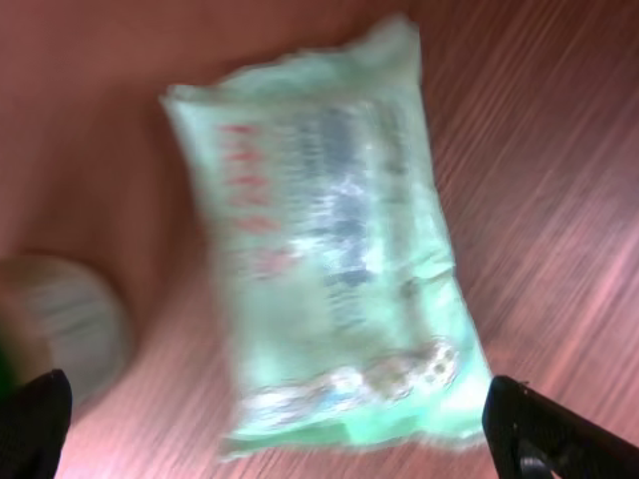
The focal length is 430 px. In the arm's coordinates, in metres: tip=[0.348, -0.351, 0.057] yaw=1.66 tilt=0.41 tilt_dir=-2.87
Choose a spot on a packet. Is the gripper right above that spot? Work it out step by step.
Packet: pixel (362, 374)
Going straight down, the gripper lands at: (290, 332)
Offset right in the picture ≈ 0.025 m
Offset up in the picture ≈ -0.013 m
Picture right, in the arm's axes = (cos(yaw), sin(yaw)) = (cos(1.66), sin(1.66)) = (-0.089, 0.996)
Picture up, in the arm's axes = (-sin(yaw), cos(yaw)) = (-0.996, -0.089)
Move = offset right * picture right + offset up * picture up = 0.025 * (-0.089, 0.996) + (-0.013) * (-0.996, -0.089) = (0.011, 0.026) m
New position = tip + move = (0.348, -0.351) + (0.011, 0.026) = (0.359, -0.325) m
Length of the move = sqrt(0.011^2 + 0.026^2) = 0.028 m
Lined up (within 0.02 m)? 0.028 >= 0.02, so no
